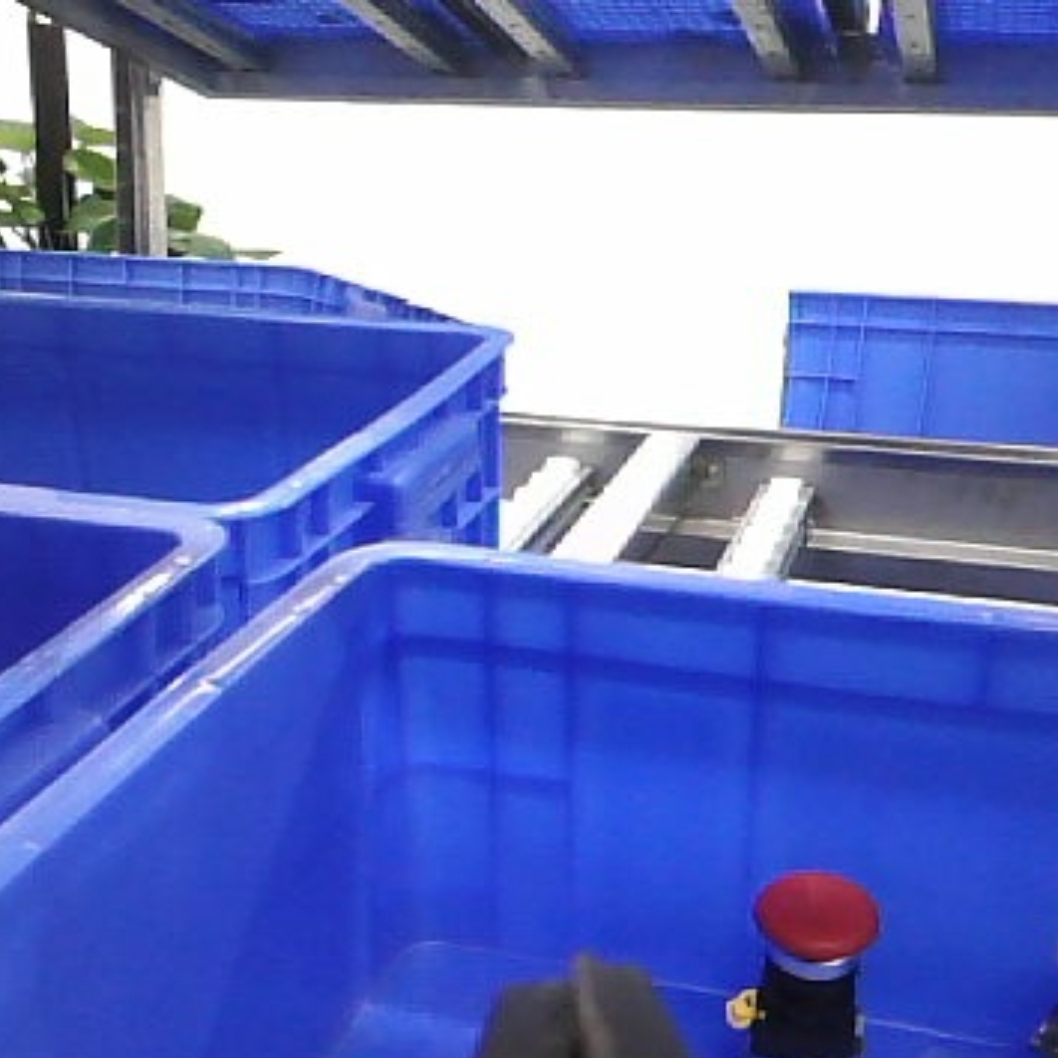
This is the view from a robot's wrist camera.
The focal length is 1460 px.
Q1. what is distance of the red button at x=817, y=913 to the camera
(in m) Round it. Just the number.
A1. 0.44

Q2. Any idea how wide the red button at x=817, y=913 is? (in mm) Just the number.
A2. 37

